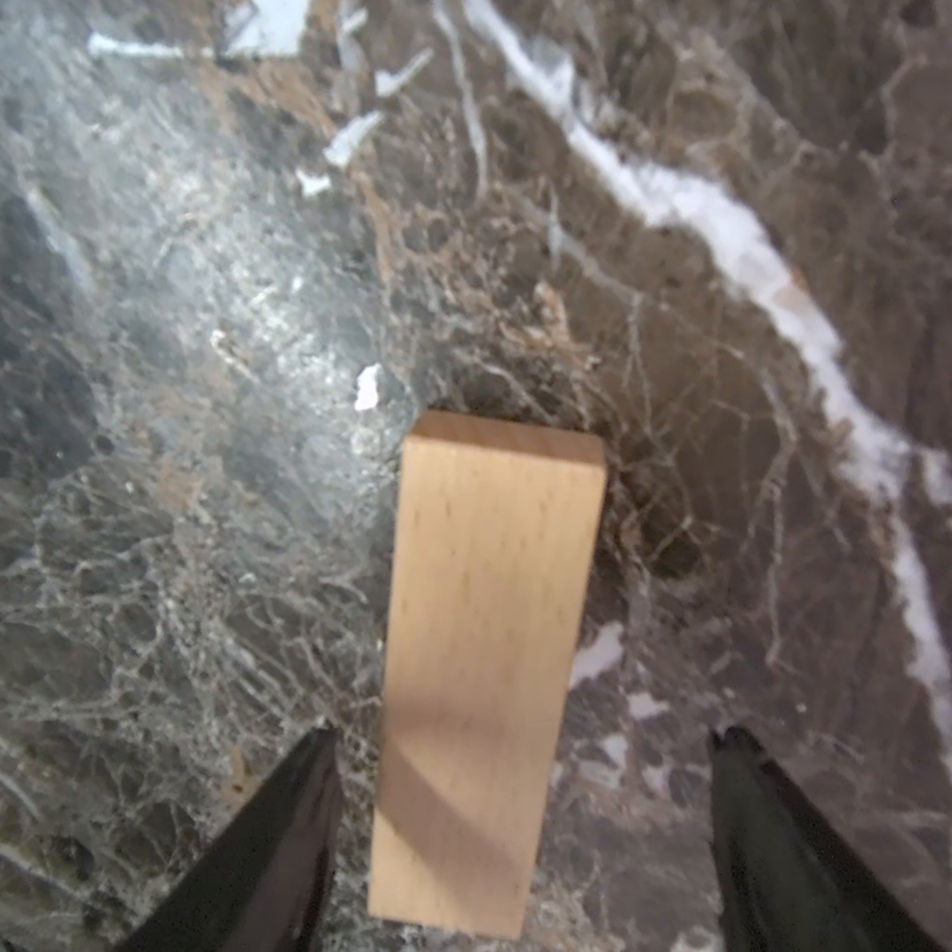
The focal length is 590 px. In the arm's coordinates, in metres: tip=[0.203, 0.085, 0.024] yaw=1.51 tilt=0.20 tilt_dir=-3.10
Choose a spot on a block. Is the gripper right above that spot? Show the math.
Block: at (490, 630)
Spot straight below the gripper: (526, 758)
Offset right in the image ≈ -0.006 m
Offset up in the image ≈ 0.022 m
Image right, in the arm's axes = (cos(yaw), sin(yaw)) = (cos(1.51), sin(1.51)) = (0.061, 0.998)
Image up, in the arm's axes = (-sin(yaw), cos(yaw)) = (-0.998, 0.061)
Move = offset right * image right + offset up * image up = -0.006 * (0.061, 0.998) + 0.022 * (-0.998, 0.061) = (-0.022, -0.005) m
Target = tip + move = (0.203, 0.085) + (-0.022, -0.005) = (0.181, 0.080) m
Length of the move = sqrt((-0.022)^2 + (-0.005)^2) = 0.023 m
Lined up (within 0.02 m)? 0.023 >= 0.02, so no
